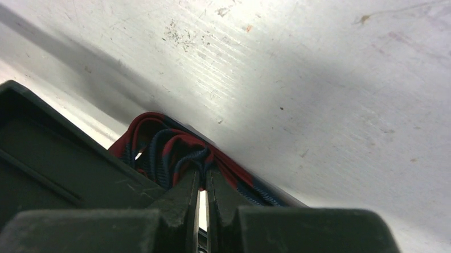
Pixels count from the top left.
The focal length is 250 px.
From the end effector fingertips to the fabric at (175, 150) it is 1.0 inches.
